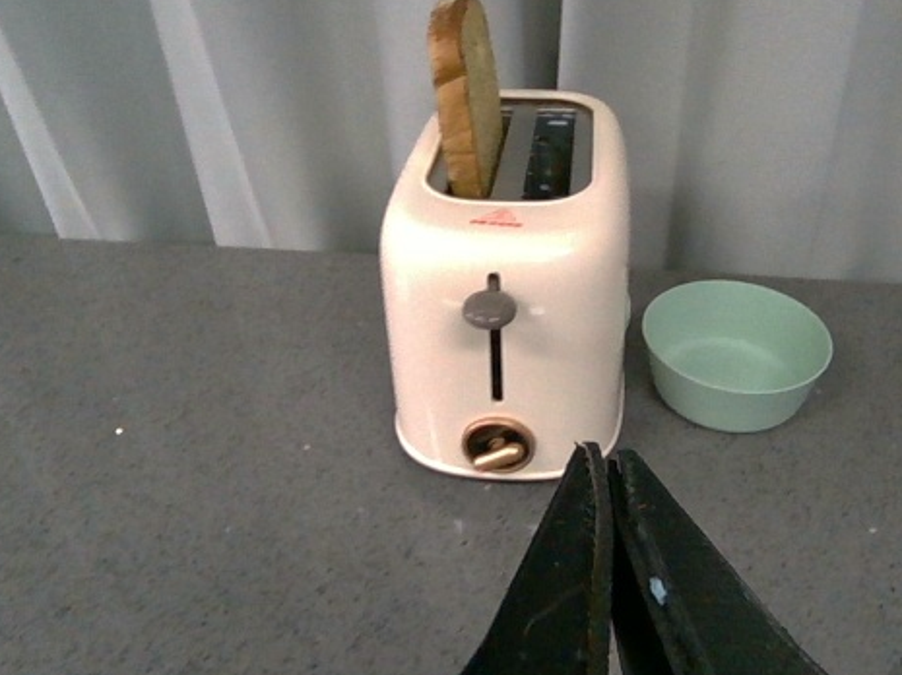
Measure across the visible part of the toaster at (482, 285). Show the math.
True span ≈ 12.2 cm
Opposite edges: (383, 285), (627, 285)
Apparent span = 627 - 383 = 244 px
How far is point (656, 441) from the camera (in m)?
0.481
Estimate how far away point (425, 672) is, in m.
0.353
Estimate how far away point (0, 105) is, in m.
0.633
